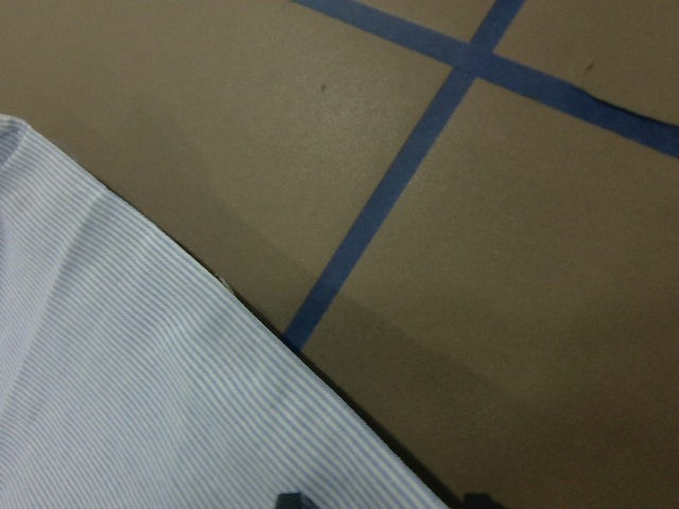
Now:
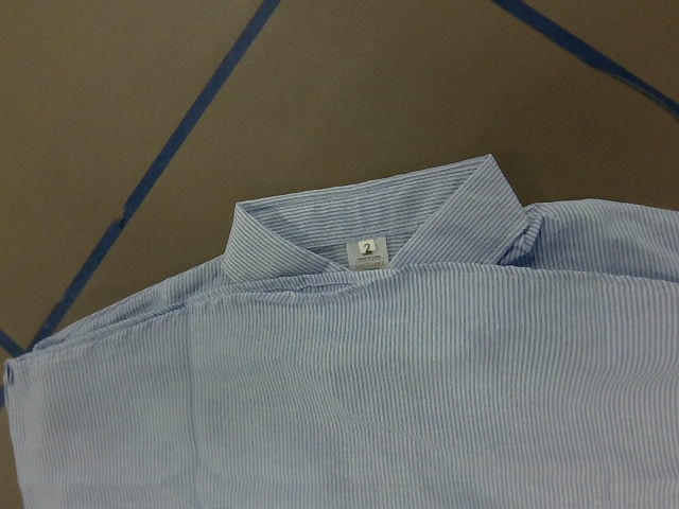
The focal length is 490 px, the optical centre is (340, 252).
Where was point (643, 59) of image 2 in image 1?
out of view
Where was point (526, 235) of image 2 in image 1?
out of view
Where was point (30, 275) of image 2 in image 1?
out of view
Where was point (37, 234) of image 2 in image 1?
out of view
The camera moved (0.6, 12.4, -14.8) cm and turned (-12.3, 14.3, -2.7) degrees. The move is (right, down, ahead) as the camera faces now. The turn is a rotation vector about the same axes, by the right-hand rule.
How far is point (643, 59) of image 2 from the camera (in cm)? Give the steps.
Match in image 1: out of view, so can't triangulate
Depth: about 28.7 cm
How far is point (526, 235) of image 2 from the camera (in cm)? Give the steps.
Match in image 1: out of view, so can't triangulate
Depth: about 26.6 cm
